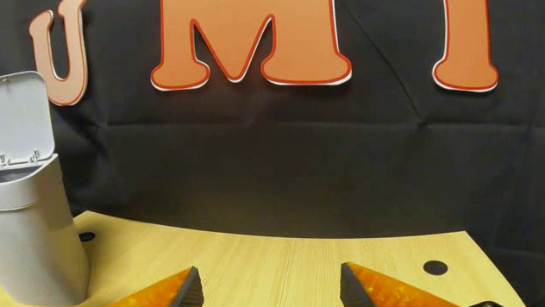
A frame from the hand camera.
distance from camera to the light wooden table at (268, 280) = 0.45m.
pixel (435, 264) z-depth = 0.43m.
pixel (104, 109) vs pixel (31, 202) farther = Pixel (104, 109).
